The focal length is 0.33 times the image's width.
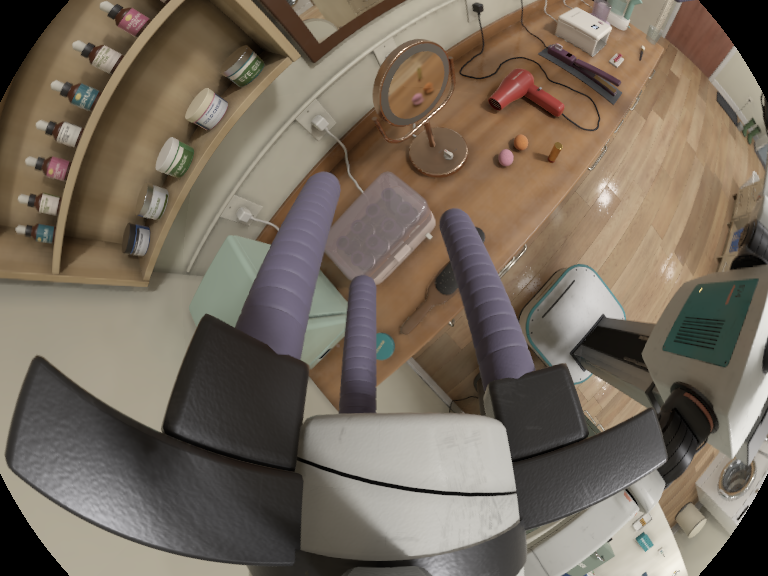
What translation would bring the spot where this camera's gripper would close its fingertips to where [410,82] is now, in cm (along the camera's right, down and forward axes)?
(4.9, -33.2, 21.5)

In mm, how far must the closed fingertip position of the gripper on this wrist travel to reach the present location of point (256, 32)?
417

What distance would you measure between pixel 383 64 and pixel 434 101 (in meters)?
0.175

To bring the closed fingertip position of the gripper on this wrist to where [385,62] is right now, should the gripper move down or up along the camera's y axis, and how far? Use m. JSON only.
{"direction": "up", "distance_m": 0.326}

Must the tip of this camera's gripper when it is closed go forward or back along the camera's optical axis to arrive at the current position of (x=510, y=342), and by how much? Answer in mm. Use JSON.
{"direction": "back", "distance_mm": 70}

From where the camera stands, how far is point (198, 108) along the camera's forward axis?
0.815ft

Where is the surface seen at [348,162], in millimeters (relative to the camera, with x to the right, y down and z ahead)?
(-104, -367, 686)

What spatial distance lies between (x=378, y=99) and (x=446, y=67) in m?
0.176

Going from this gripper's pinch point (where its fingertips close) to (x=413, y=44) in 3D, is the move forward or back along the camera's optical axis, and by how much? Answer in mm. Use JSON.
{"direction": "forward", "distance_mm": 142}

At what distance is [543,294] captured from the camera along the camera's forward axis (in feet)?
3.499

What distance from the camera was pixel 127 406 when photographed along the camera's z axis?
0.233 meters

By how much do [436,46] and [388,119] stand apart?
17.3 centimetres

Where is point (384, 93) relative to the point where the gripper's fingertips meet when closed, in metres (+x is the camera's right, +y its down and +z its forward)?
(0.003, -0.293, 0.206)

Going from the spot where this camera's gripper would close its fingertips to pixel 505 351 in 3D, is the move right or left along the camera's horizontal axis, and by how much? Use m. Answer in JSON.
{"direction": "right", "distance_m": 0.036}

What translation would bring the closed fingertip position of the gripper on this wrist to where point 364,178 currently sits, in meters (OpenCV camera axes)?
(-0.052, -0.271, 0.530)

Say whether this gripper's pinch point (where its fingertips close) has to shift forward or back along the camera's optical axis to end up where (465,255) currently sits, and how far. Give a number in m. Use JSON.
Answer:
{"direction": "back", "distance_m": 0.040}

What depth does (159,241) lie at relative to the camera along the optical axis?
0.340 meters

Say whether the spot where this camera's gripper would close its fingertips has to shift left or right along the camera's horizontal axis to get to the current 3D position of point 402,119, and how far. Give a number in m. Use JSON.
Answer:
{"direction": "right", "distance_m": 0.038}

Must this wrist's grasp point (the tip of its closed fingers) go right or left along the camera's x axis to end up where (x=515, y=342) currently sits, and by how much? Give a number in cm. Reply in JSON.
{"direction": "right", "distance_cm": 4.0}

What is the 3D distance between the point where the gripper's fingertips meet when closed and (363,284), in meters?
0.034
